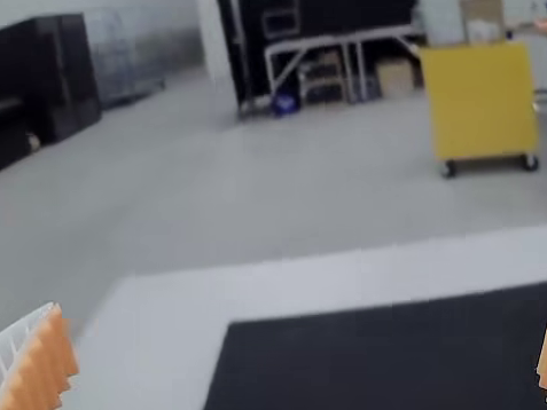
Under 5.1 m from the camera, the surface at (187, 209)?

Yes.

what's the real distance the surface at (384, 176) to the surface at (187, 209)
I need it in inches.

46.1 in.

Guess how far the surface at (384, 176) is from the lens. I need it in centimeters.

369.6 cm.

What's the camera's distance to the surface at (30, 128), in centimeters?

566.5 cm.

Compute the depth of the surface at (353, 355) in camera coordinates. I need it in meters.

0.745 m.

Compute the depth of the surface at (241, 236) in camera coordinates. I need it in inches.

123.1 in.

